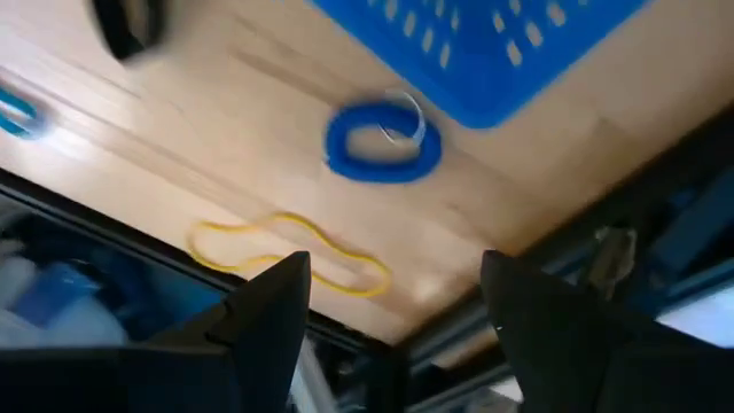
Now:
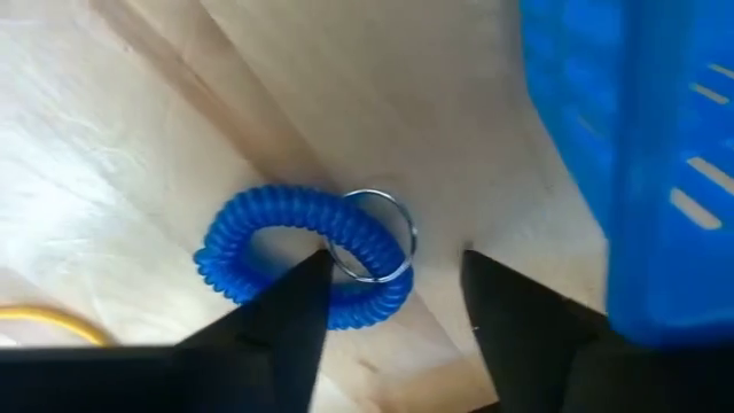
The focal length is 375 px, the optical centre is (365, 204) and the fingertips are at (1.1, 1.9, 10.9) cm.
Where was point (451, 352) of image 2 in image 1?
[505, 182]
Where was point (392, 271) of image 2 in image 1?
[416, 130]
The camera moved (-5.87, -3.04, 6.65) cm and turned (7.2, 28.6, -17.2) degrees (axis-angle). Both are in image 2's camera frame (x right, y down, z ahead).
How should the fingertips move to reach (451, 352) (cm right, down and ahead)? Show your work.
In image 1: (505, 182)
Lens distortion: small
Without the rotation = (505, 182) rotated by (-7.2, -28.6, 17.2) degrees = (307, 242)
Shift in x = 307 - 451 = -144 px
Pixels from centre = 307 - 365 = -58 px
Depth = (focal length * move right - pixels from centre * move ahead) / shift = (375 * (-5.87) - (-58) * 6.65) / (-144) = (-2201.25 - (-385.7)) / (-144) = -1815.55 / (-144) = 12.6 cm
Right of the camera = (x - centre x) * depth / focal length = (451 - 365) * 12.6 / 375 = 2.9 cm
Down from the camera = (y - centre y) * depth / focal length = (352 - 204) * 12.6 / 375 = 5.0 cm
Offset = (right, down, depth) - fingertips = (2.9, 5.0, 12.6) - (1.1, 1.9, 10.9) = (1.8, 3.1, 1.7) cm
Between the fingers? no
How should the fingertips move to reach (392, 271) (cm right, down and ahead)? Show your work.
In image 1: (416, 130)
Lens distortion: small
Without the rotation = (416, 130) rotated by (-7.2, -28.6, 17.2) degrees = (239, 166)
Shift in x = 239 - 392 = -153 px
Pixels from centre = 239 - 365 = -126 px
Depth = (focal length * move right - pixels from centre * move ahead) / shift = (375 * (-5.87) - (-126) * 6.65) / (-153) = (-2201.25 - (-837.9)) / (-153) = -1363.35 / (-153) = 8.9 cm
Right of the camera = (x - centre x) * depth / focal length = (392 - 365) * 8.9 / 375 = 0.6 cm
Down from the camera = (y - centre y) * depth / focal length = (271 - 204) * 8.9 / 375 = 1.6 cm
Offset = (right, down, depth) - fingertips = (0.6, 1.6, 8.9) - (1.1, 1.9, 10.9) = (-0.5, -0.3, -2.0) cm
Between the fingers? yes
